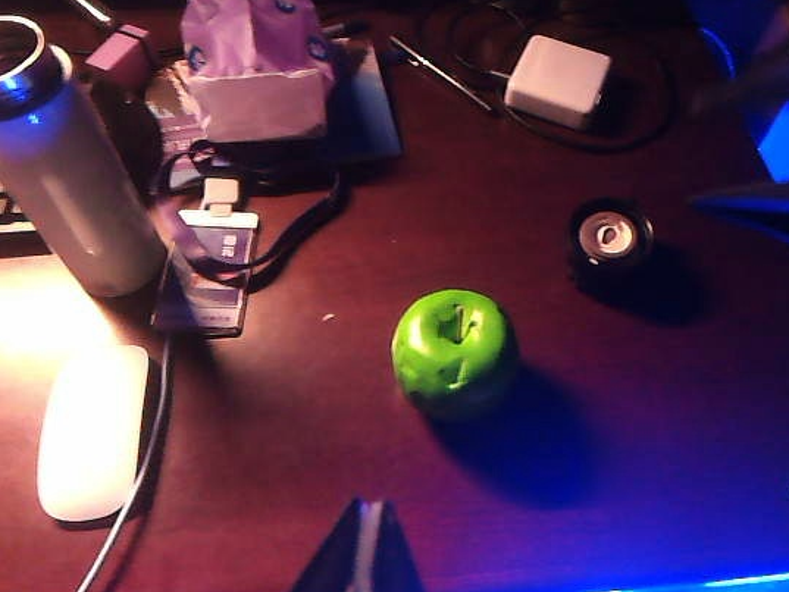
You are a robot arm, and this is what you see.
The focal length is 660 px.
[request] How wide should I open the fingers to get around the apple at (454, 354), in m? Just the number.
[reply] 0.078
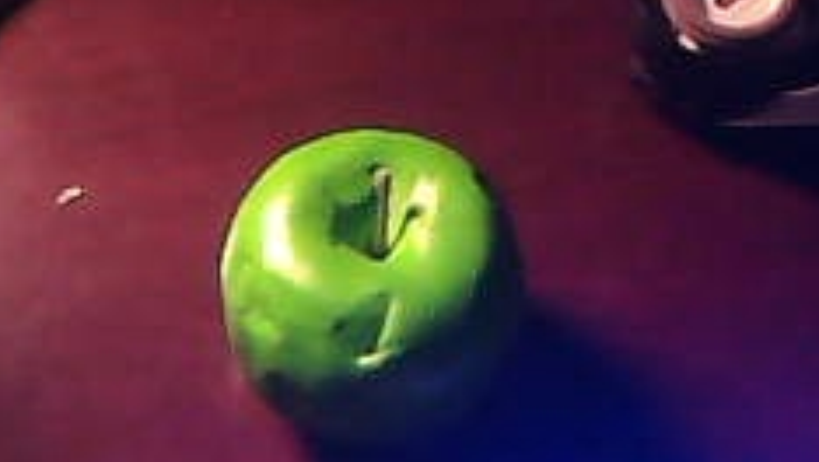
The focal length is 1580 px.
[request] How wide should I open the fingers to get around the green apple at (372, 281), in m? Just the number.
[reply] 0.077
